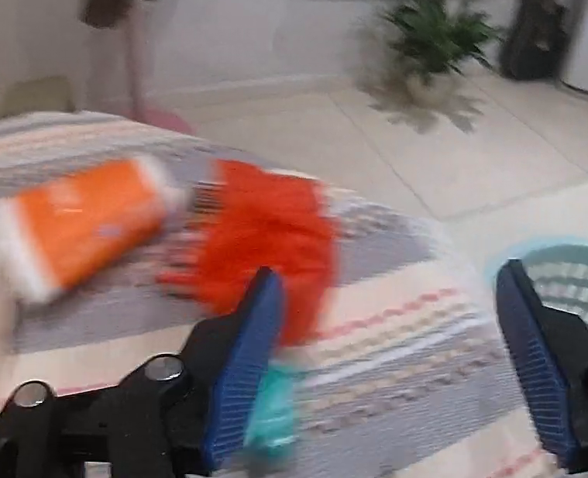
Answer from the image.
From the camera, how far is the surface at (461, 94)? Reply in plain English.
Answer: Along the camera's viewing axis, the surface at (461, 94) is 2.12 m out.
How do the surface at (445, 141) and the surface at (139, 190) compare, which is closer to the camera? Reply in plain English.
Answer: Looking at the surface at (445, 141) and the surface at (139, 190), what sits nearer the lens is the surface at (139, 190).
What depth would a depth sensor at the camera report for the surface at (359, 53)? Reply in plain English.
Answer: In camera coordinates, the surface at (359, 53) has a depth of 2.00 m.
Going by depth from the camera, is the surface at (489, 370) the nearer one relative to the surface at (359, 41)?
Answer: Yes
